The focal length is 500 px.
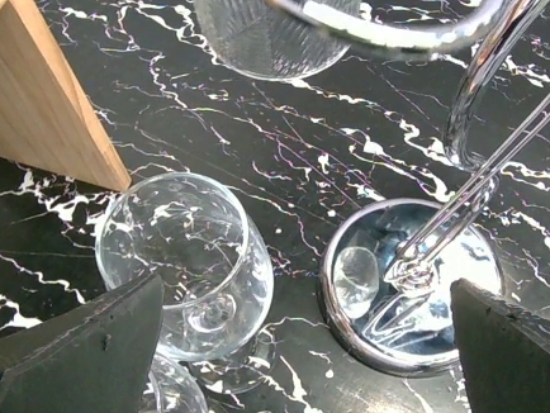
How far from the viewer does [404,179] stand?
44.3cm

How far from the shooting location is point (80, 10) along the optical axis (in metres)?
0.57

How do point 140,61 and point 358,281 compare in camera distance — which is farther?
point 140,61

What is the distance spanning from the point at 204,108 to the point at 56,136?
14.5 cm

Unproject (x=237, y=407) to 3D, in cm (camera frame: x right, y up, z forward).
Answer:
(-2.7, -14.6, 35.5)

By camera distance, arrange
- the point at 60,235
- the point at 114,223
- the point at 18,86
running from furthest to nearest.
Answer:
1. the point at 60,235
2. the point at 18,86
3. the point at 114,223

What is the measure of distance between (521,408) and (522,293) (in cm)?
33.0

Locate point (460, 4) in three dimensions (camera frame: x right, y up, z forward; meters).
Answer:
(0.210, 0.229, 0.552)

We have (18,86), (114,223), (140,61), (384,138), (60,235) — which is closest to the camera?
(114,223)

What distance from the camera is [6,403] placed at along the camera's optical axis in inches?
2.93

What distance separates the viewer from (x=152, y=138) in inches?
18.78

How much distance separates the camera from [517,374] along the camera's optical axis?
0.317 ft

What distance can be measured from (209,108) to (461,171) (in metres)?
0.25

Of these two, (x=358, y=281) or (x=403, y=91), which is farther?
(x=403, y=91)

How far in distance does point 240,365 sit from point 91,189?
0.21 metres

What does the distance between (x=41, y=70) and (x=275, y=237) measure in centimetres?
21.0

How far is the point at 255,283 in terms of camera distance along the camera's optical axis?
0.748ft

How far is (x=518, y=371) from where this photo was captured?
0.10 metres

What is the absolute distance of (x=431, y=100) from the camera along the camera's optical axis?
0.49 m

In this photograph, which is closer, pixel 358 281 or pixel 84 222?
pixel 358 281

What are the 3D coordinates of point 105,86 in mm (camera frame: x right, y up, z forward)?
(-169, 120, 511)

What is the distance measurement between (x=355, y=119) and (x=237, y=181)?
130 millimetres

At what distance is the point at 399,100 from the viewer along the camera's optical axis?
48.7 cm
